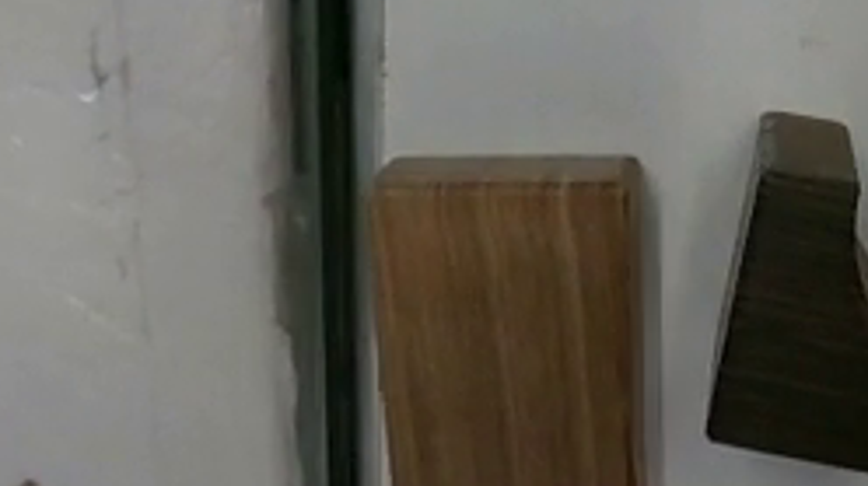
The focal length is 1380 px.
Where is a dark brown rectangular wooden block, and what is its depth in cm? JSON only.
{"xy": [509, 256], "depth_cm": 15.3}
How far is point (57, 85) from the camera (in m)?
0.161
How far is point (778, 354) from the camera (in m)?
0.138
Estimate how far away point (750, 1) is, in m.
0.153
